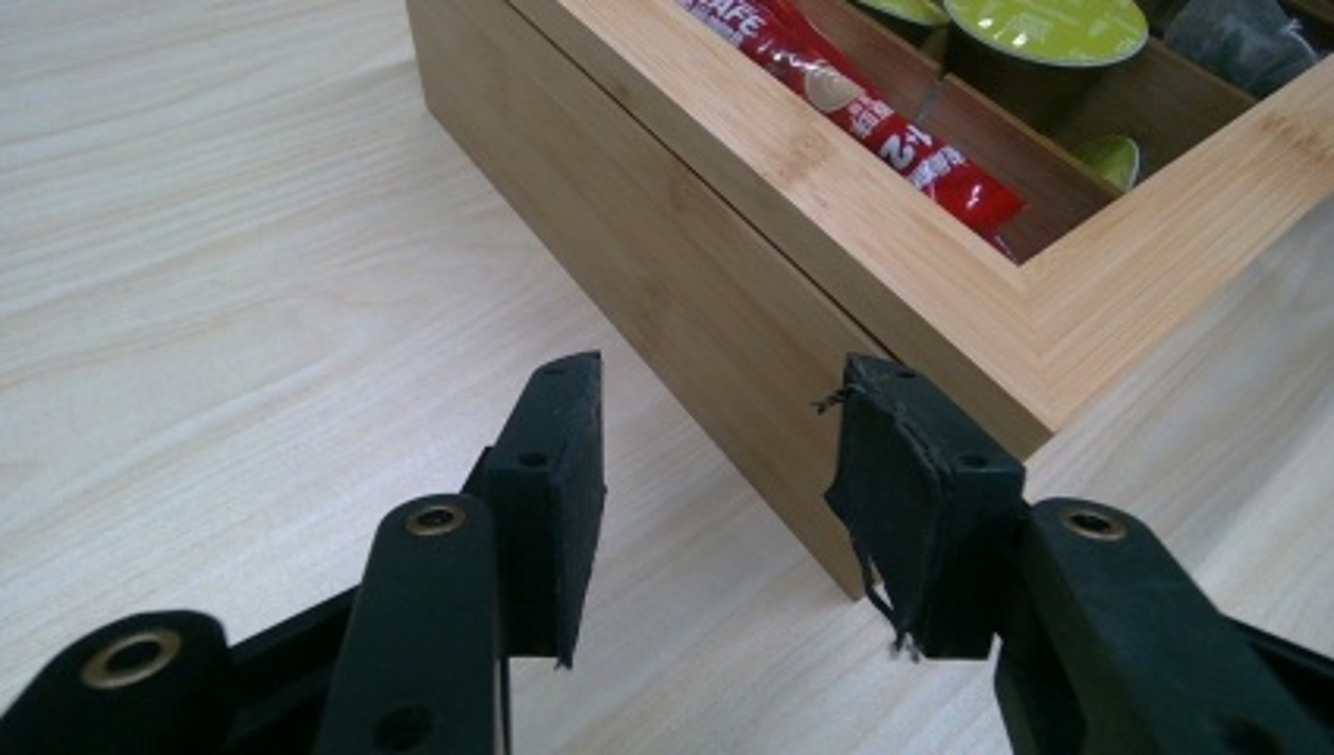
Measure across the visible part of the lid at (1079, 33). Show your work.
Physical span ~ 4.9 cm
Edges: (967, 33), (1146, 33)
Apparent span = 1146 - 967 = 179 px
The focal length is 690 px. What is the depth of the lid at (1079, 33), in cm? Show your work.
Distance = focal length * physical span / apparent span = 690 * 4.9 / 179 = 18.9 cm
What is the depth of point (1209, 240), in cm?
12.6
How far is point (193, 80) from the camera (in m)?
0.254
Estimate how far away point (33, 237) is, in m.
0.206
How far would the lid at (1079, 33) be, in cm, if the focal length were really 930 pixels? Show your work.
Distance = focal length * physical span / apparent span = 930 * 4.9 / 179 = 25.5 cm
